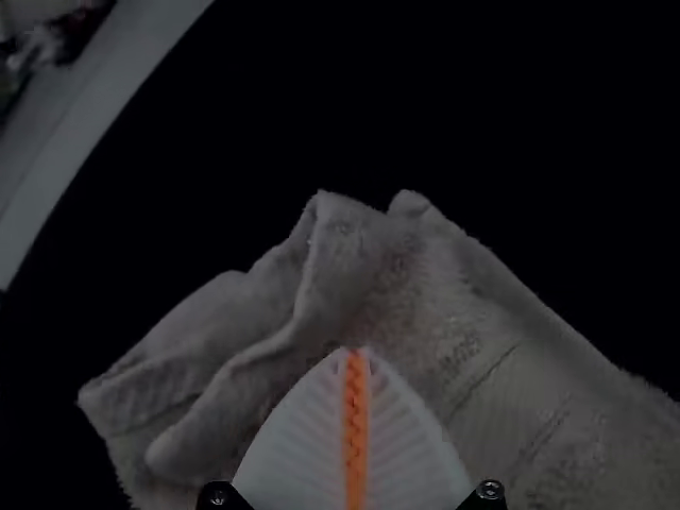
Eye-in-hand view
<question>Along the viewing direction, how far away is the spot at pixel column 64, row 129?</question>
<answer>55.8 centimeters</answer>
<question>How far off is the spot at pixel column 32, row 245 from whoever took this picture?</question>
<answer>45.7 centimeters</answer>
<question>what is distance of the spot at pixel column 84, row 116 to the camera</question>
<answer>52.8 centimeters</answer>
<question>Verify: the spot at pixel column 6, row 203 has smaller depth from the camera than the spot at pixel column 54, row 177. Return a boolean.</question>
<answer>false</answer>
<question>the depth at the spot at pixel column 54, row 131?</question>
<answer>58.6 centimeters</answer>
